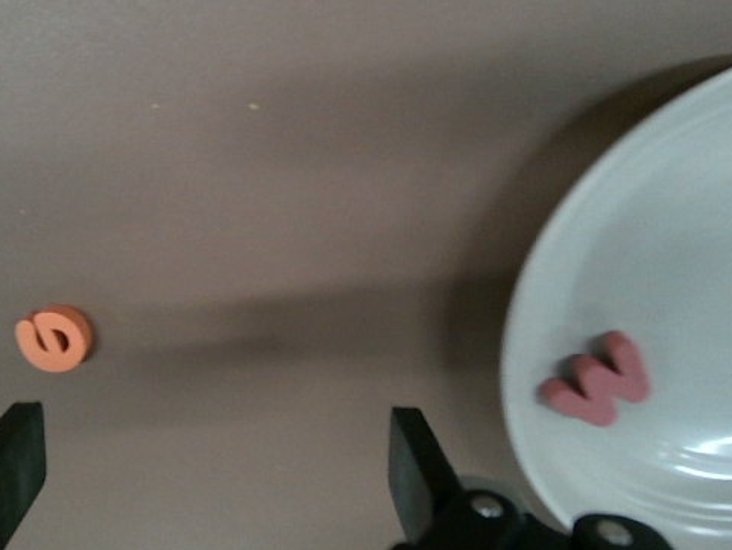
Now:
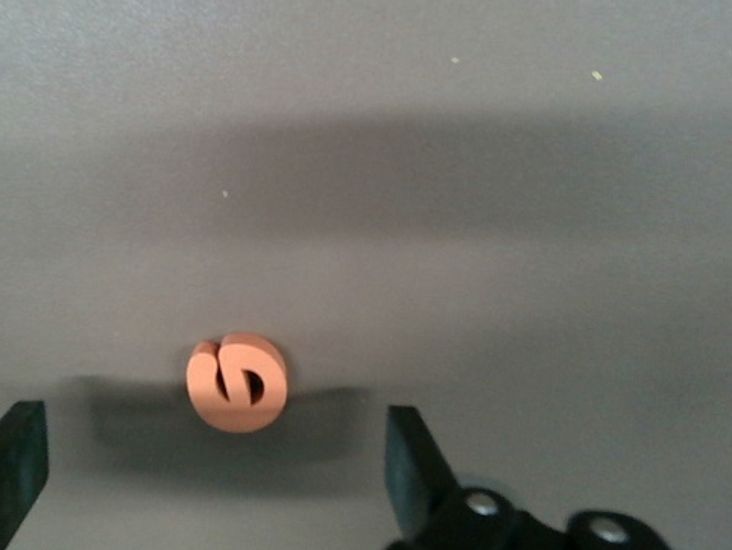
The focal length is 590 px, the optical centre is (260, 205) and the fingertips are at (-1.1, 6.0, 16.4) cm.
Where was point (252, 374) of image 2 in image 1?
[59, 332]
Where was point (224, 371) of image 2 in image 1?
[39, 331]
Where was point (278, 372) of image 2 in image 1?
[76, 329]
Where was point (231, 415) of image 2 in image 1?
[51, 360]
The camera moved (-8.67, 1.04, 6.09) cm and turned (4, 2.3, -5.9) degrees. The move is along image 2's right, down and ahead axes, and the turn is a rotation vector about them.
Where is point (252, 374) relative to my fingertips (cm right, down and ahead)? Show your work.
In image 1: (59, 332)
Lens distortion: small
With the camera's turn undone = (59, 332) rotated by (-4, -2.3, 5.9) degrees = (14, 355)
Parallax in x = 14 - 252 = -238 px
Pixels from centre = 14 - 260 = -246 px
Depth = (focal length * move right - pixels from centre * move ahead) / parallax = (590 * (-8.67) - (-246) * 6.09) / (-238) = (-5115.3 - (-1498.14)) / (-238) = -3617.16 / (-238) = 15.2 cm
Right of the camera = (x - centre x) * depth / focal length = (252 - 260) * 15.2 / 590 = -0.2 cm
Down from the camera = (y - centre y) * depth / focal length = (374 - 205) * 15.2 / 590 = 4.4 cm
Offset = (right, down, depth) - fingertips = (-0.2, 4.4, 15.2) - (-1.1, 6.0, 16.4) = (0.9, -1.6, -1.2) cm
Would the fingertips close on that exact spot? maybe
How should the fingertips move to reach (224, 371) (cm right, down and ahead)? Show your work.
In image 1: (39, 331)
Lens distortion: small
With the camera's turn undone = (39, 331) rotated by (-4, -2.3, 5.9) degrees = (-7, 352)
Parallax in x = -7 - 224 = -231 px
Pixels from centre = -7 - 260 = -267 px
Depth = (focal length * move right - pixels from centre * move ahead) / parallax = (590 * (-8.67) - (-267) * 6.09) / (-231) = (-5115.3 - (-1626.03)) / (-231) = -3489.27 / (-231) = 15.1 cm
Right of the camera = (x - centre x) * depth / focal length = (224 - 260) * 15.1 / 590 = -0.9 cm
Down from the camera = (y - centre y) * depth / focal length = (371 - 205) * 15.1 / 590 = 4.2 cm
Offset = (right, down, depth) - fingertips = (-0.9, 4.2, 15.1) - (-1.1, 6.0, 16.4) = (0.2, -1.8, -1.3) cm
Would the fingertips close on that exact spot? no
